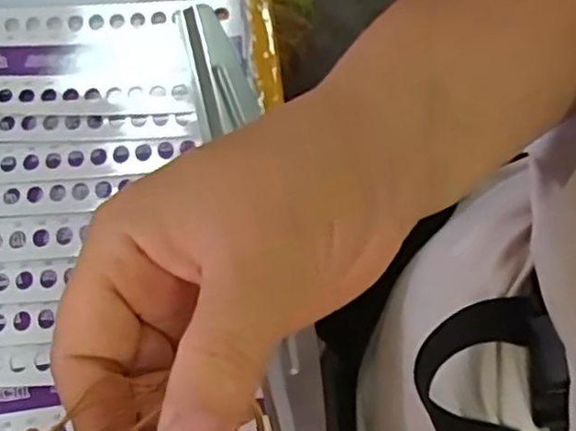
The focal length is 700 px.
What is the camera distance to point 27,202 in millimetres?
400

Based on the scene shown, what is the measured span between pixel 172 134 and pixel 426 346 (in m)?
0.200

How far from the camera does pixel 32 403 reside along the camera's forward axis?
13.67 inches

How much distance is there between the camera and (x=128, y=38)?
0.459 meters

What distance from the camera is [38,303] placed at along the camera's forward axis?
0.372 m

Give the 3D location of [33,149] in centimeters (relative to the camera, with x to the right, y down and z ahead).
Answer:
(-15.4, -3.9, 41.5)

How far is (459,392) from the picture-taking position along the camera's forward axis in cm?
32.3

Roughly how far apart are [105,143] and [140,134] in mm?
22

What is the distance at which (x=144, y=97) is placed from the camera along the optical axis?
17.16 inches

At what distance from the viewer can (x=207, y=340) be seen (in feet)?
0.514

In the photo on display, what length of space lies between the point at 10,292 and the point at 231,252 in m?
0.249

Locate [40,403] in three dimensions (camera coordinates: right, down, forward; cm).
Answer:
(-13.1, 9.9, 34.8)

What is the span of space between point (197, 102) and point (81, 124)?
7.2 centimetres

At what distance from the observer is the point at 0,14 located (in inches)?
17.92

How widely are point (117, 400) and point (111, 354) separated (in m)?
0.014

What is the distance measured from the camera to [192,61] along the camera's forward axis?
45.0 cm

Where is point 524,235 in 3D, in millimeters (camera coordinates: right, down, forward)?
(111, 12, 352)
